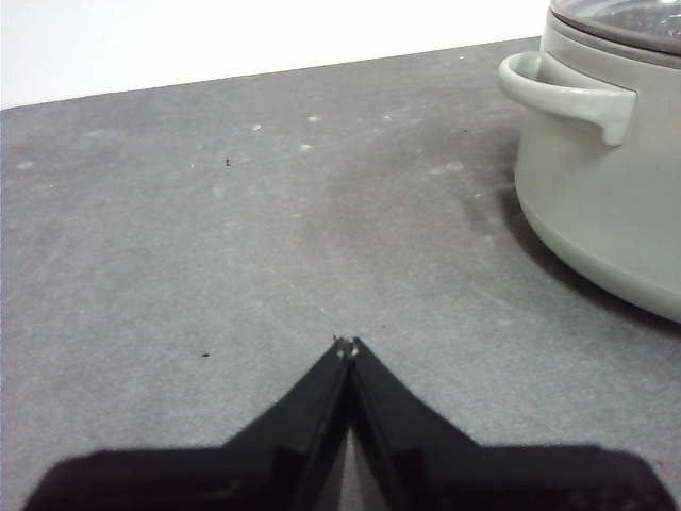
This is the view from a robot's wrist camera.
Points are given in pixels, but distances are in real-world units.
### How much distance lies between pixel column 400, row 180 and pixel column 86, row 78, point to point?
Around 50.1 cm, point to point.

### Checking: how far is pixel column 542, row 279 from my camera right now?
29.7 cm or so.

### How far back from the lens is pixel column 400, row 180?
Maybe 41.1 cm.

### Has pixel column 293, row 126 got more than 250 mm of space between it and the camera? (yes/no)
Yes.

